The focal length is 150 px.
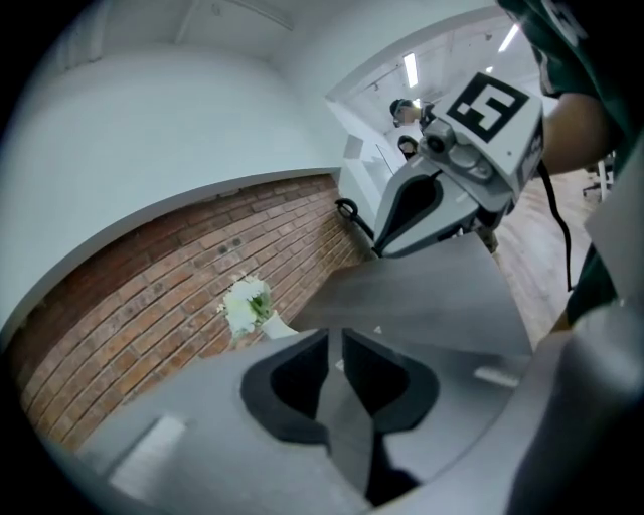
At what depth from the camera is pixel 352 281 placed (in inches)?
29.25

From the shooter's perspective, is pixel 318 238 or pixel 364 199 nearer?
pixel 318 238

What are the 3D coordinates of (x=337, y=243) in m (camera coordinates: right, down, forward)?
(0.089, -0.090, 1.127)

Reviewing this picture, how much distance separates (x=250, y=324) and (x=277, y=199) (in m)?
0.75

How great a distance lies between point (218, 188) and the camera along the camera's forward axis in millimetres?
521

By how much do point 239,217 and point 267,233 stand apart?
0.15 m

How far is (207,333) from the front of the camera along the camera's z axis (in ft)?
1.46

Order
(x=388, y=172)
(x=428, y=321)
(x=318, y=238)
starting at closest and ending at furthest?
(x=428, y=321) < (x=318, y=238) < (x=388, y=172)

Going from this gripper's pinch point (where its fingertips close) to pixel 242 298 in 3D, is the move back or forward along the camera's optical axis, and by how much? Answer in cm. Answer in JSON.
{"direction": "forward", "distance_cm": 17.7}

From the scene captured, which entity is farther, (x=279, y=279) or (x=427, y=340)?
(x=279, y=279)

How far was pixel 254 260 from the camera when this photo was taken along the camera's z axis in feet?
2.17

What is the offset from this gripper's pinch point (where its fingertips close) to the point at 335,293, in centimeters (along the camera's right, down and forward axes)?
(4.0, 12.8, 61.2)

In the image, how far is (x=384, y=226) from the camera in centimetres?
15.8

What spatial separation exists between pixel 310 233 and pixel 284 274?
0.33 metres

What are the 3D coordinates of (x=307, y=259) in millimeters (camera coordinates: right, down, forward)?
(-108, 18, 888)

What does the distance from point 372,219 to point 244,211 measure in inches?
41.99

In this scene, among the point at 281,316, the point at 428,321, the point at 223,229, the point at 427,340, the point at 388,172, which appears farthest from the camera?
the point at 388,172

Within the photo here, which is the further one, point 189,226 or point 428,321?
point 189,226

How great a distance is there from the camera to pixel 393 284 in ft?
1.77

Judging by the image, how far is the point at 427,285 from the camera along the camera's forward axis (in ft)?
1.41

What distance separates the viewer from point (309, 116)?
109.7 centimetres

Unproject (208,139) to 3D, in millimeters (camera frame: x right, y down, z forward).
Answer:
(-517, -518, 472)

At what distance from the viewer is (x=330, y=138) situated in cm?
113.8

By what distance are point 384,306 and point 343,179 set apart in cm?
119.7

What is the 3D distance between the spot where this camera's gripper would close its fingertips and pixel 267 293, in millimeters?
263

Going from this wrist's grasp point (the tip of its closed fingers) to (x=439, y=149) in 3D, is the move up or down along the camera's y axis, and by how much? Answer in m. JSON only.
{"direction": "up", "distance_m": 0.147}

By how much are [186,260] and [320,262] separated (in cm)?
70.1
